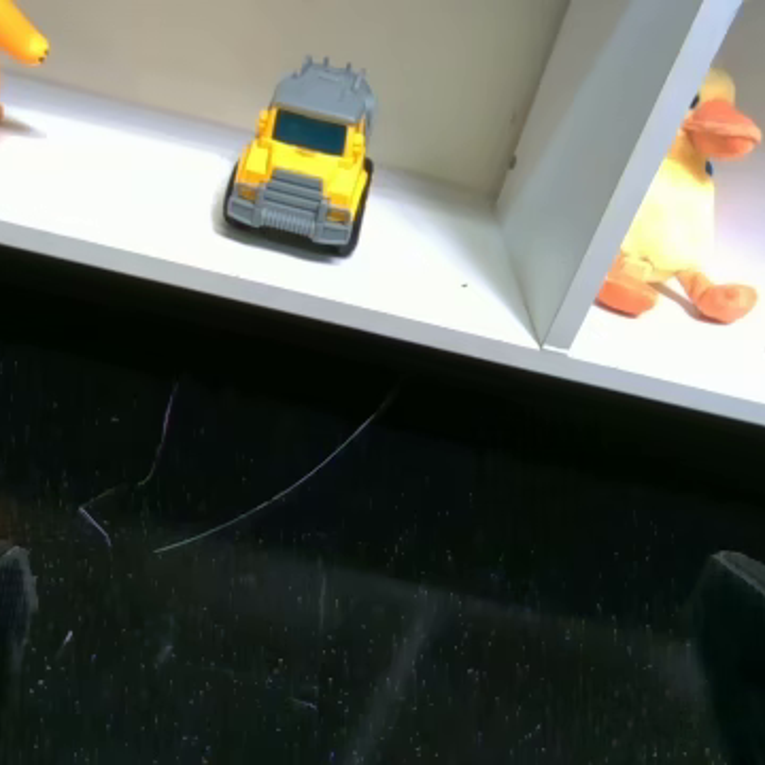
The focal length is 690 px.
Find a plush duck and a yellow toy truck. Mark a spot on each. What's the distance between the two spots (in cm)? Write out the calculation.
Plush duck: at (668, 243), depth ≈ 34.2 cm
Yellow toy truck: at (304, 168), depth ≈ 29.4 cm
Offset across the image ≈ 18.2 cm
Depth offset = 34.2 − 29.4 = 4.8 cm
Distance = √(offset across the image² + depth offset²) = √(18.2² + 4.8²) = 18.8 cm
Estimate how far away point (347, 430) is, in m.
0.38
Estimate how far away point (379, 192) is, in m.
0.42
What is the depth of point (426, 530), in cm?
32.8
